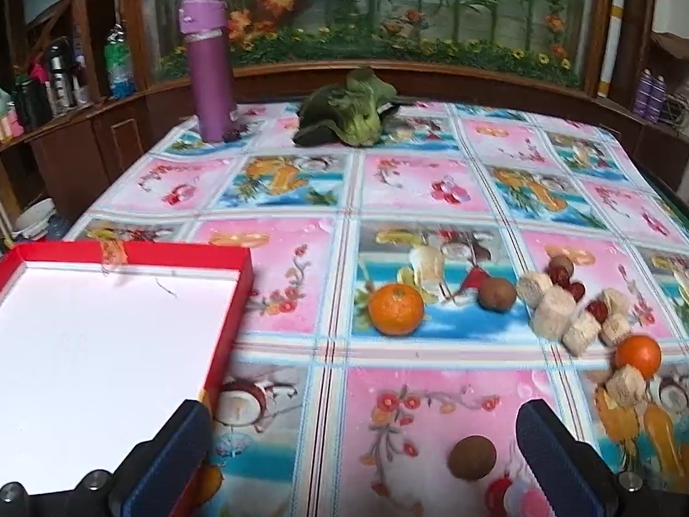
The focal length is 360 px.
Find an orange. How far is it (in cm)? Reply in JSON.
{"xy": [396, 307], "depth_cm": 20.0}
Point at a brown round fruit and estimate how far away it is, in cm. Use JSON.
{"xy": [495, 294], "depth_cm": 21.6}
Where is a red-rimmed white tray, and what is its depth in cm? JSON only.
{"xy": [70, 358], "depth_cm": 17.7}
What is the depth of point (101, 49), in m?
0.848
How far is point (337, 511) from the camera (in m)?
0.140
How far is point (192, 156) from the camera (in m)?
0.411
